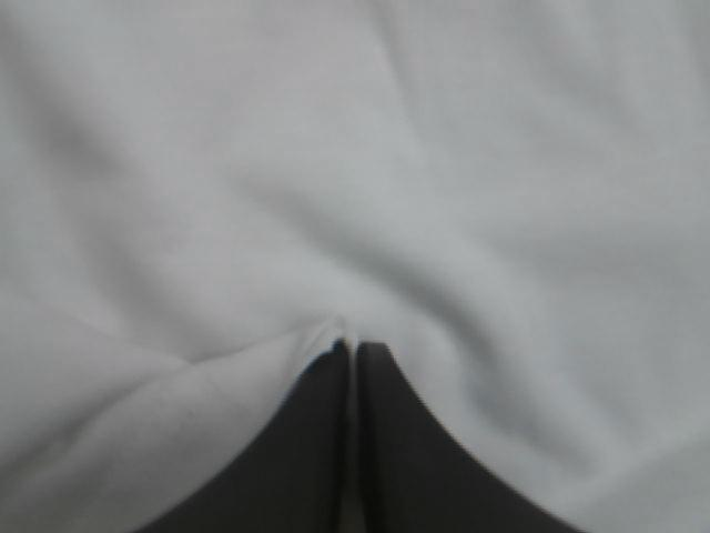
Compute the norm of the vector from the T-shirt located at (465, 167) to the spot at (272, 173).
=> About 46mm
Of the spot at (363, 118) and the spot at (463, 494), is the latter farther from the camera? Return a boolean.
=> False
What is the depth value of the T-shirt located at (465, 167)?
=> About 130mm
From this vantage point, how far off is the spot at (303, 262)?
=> About 123mm
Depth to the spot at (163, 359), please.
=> About 118mm
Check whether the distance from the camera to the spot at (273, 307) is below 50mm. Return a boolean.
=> False
